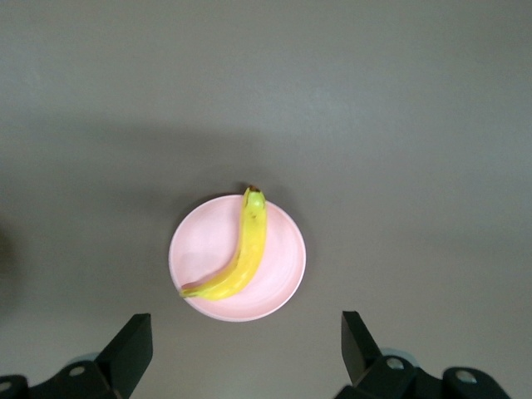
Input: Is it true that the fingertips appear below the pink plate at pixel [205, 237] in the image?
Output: yes
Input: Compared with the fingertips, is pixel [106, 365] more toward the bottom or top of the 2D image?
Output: bottom
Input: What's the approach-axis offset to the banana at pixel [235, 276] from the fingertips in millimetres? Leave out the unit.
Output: 287
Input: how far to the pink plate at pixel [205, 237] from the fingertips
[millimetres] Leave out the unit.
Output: 319
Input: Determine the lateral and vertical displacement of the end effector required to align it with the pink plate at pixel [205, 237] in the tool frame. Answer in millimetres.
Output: left 78, down 30
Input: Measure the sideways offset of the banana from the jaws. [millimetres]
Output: left 33
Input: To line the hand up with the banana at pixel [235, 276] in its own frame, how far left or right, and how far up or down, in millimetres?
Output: left 33, down 81
